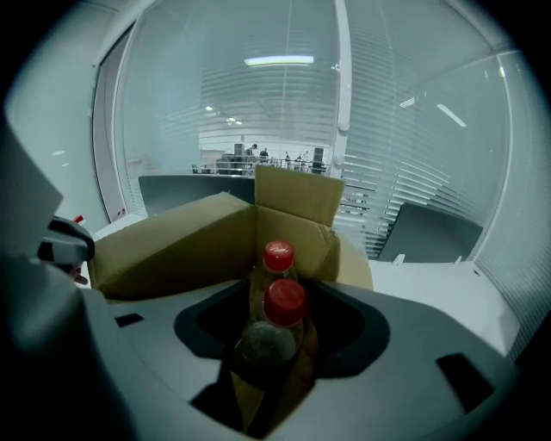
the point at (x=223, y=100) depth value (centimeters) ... 34.0
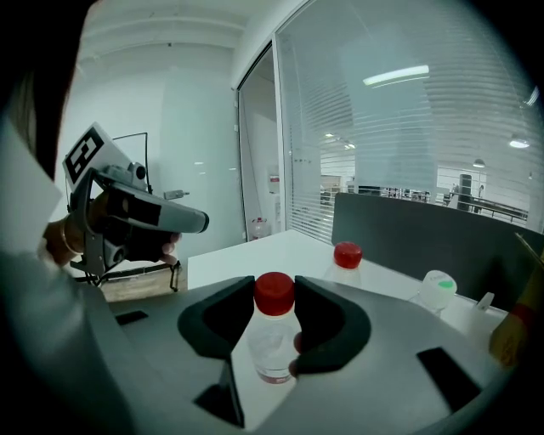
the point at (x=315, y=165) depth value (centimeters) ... 62.7
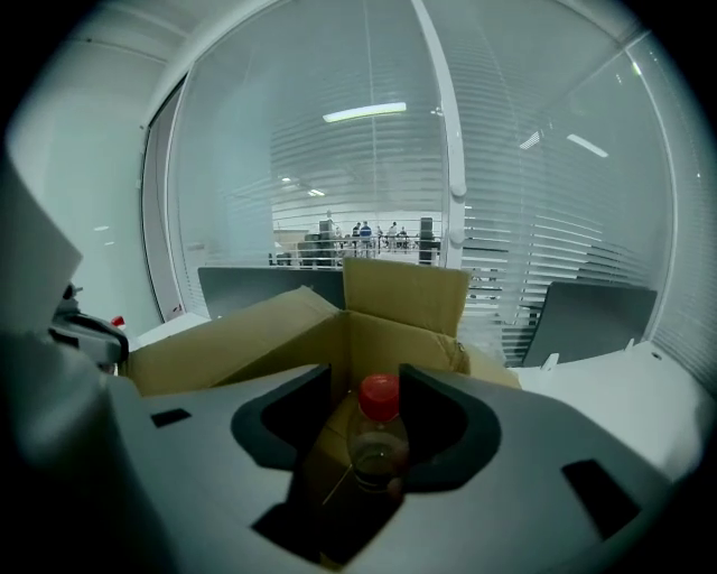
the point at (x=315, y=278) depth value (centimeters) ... 39.8
